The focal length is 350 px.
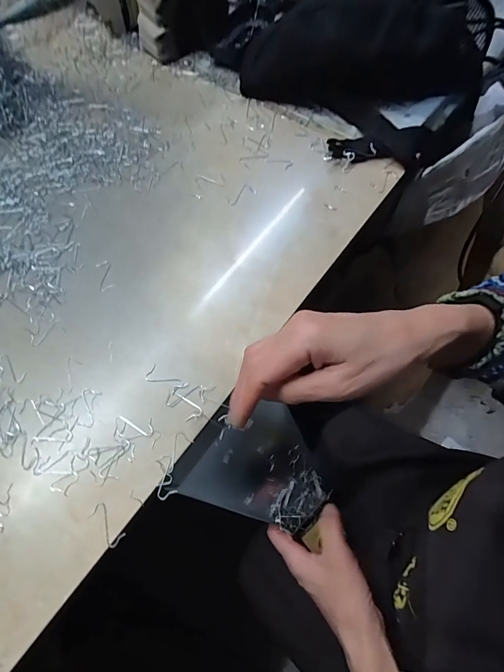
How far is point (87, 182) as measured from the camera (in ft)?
1.374

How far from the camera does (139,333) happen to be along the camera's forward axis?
13.12 inches

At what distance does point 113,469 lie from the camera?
0.264 metres

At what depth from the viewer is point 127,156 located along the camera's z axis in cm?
43.9

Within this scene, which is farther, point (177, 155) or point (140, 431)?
point (177, 155)

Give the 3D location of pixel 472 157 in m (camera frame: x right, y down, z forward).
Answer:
(0.268, -0.213, 0.513)

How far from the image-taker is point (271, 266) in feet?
1.224

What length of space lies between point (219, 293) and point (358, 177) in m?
0.222

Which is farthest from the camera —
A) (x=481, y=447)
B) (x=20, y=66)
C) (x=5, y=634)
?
(x=481, y=447)

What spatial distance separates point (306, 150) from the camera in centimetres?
46.8

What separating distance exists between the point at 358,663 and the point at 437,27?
24.49 inches

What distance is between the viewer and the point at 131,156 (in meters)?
0.442

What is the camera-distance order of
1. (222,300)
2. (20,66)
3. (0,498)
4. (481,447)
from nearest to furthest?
(0,498) → (222,300) → (20,66) → (481,447)

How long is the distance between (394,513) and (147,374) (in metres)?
0.302

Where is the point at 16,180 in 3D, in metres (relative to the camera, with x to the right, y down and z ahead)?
(-0.279, -0.177, 0.410)

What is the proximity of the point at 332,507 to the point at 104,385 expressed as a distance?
0.250 metres

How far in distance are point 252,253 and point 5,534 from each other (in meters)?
0.340

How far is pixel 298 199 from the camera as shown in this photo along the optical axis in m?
0.424

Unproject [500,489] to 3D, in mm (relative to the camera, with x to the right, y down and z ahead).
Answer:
(153, 99, 223)

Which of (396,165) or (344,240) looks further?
(396,165)

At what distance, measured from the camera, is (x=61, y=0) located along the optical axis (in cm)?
40.0

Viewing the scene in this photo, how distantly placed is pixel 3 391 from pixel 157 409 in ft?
0.470
